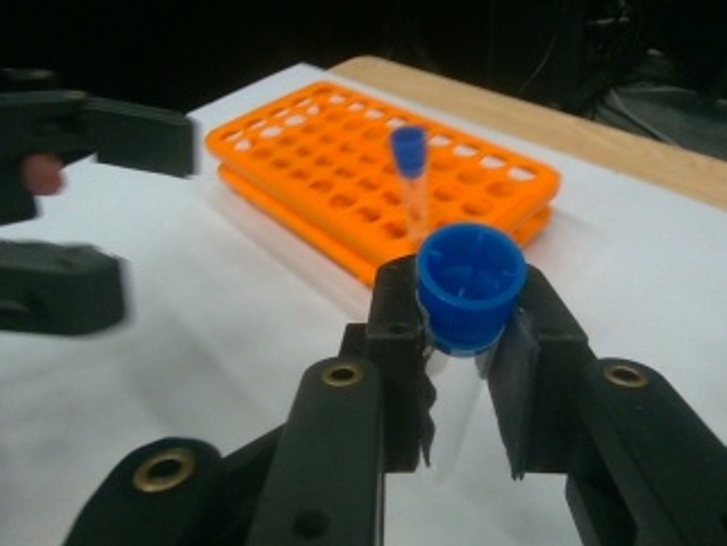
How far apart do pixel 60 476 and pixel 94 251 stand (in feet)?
0.585

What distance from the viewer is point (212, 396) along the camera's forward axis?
271mm

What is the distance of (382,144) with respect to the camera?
0.344m

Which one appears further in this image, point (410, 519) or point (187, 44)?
point (187, 44)

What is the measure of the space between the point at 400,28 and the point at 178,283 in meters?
1.416

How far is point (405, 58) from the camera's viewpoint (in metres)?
1.570

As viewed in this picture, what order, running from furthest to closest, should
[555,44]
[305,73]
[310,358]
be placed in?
[555,44]
[305,73]
[310,358]

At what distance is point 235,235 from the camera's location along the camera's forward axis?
1.221 feet

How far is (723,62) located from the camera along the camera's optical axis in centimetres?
129.1

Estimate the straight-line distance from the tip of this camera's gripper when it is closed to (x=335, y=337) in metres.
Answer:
0.182

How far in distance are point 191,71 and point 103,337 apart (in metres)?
0.994

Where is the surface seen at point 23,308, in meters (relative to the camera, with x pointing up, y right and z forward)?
(-0.008, -0.081, 0.125)

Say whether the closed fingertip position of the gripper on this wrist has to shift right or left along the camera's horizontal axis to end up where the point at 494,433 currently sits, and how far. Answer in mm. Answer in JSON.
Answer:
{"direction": "right", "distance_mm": 44}

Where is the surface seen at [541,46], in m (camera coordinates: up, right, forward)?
(0.662, 0.523, 1.399)

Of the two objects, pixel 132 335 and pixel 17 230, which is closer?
pixel 132 335

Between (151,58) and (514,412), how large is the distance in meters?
1.179

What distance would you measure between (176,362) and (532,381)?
0.845 ft

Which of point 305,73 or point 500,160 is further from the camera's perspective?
point 305,73

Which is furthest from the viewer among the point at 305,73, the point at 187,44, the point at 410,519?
the point at 187,44

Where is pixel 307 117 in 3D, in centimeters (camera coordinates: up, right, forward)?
(12.2, -4.2, 39.0)

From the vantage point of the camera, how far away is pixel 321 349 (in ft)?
0.928

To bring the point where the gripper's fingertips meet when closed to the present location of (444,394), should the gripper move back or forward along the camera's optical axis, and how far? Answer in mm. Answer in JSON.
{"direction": "back", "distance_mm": 18}

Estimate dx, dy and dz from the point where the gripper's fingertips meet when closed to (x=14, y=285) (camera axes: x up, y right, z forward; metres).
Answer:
(0.003, -0.100, 0.011)

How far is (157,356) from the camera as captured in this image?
0.976ft

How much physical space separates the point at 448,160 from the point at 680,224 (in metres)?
0.162

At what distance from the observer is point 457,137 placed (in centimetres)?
33.6

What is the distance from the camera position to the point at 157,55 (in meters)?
1.069
